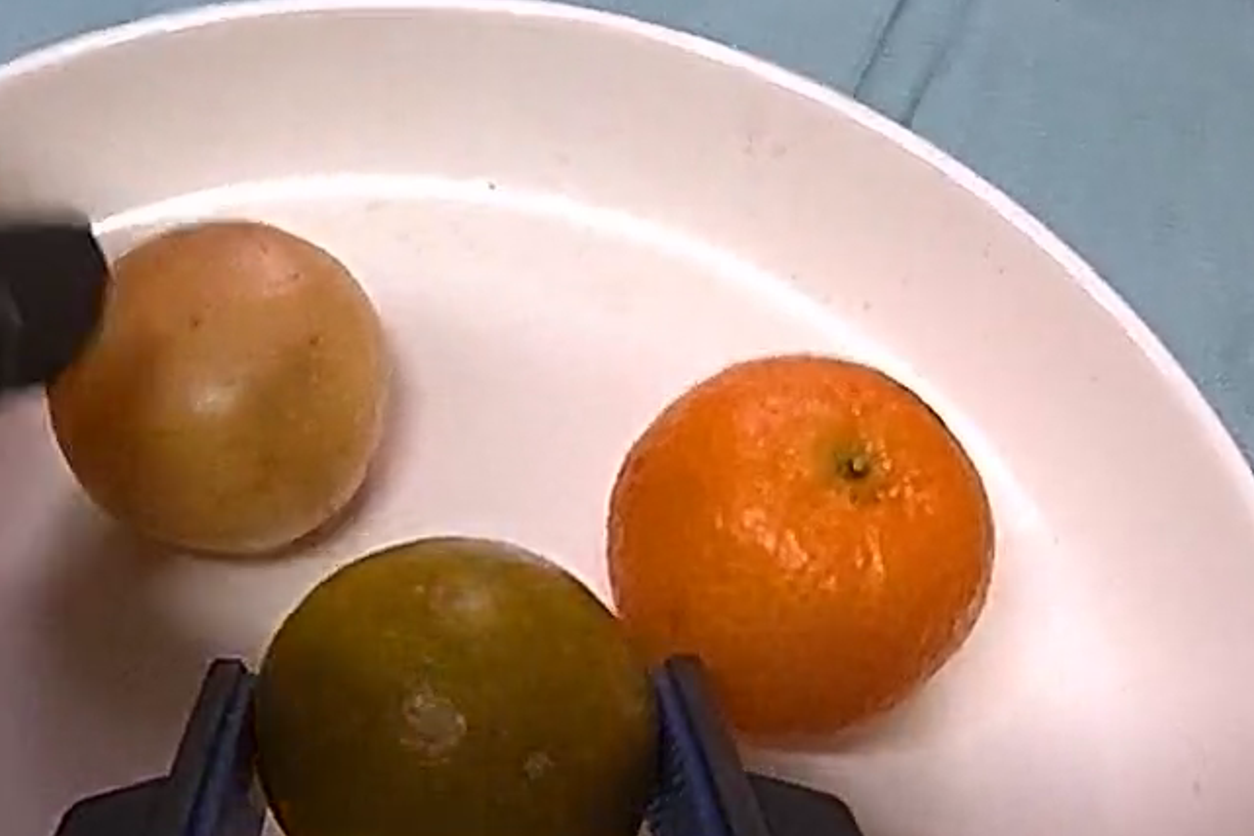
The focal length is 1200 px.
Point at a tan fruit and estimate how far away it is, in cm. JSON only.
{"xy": [221, 385], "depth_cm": 14.6}
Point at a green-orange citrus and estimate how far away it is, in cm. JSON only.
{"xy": [456, 731], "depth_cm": 10.0}
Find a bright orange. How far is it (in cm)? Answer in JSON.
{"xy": [803, 547], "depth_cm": 12.4}
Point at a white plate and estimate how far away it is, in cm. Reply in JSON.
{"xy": [1126, 366], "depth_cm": 14.5}
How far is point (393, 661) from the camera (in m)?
0.104
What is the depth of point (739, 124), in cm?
17.5
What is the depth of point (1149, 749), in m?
0.131
